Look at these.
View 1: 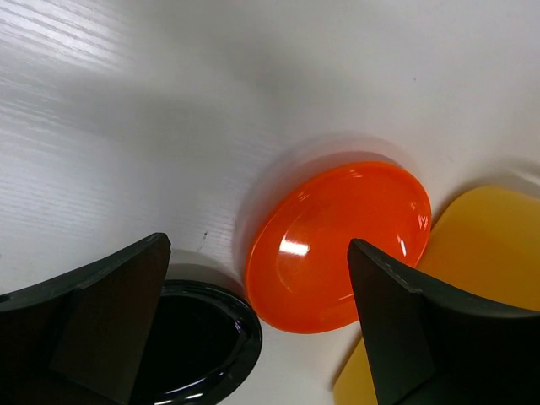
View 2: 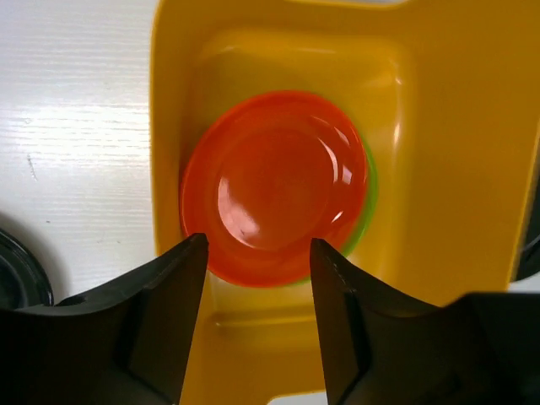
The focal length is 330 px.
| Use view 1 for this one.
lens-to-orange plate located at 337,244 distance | 25.4 cm |
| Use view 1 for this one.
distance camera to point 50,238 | 18.4 cm |
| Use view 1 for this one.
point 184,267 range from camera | 22.2 cm |
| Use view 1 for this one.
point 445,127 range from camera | 24.0 cm |
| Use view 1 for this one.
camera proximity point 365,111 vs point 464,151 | point 365,111 |
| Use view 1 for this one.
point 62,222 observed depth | 18.2 cm |
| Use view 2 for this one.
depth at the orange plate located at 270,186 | 26.2 cm |
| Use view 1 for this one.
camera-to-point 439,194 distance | 27.0 cm |
